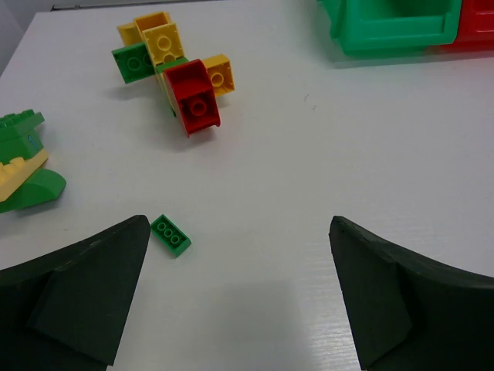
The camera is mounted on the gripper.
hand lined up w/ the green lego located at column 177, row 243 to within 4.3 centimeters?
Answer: No.
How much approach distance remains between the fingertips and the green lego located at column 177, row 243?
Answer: About 0.029 meters.
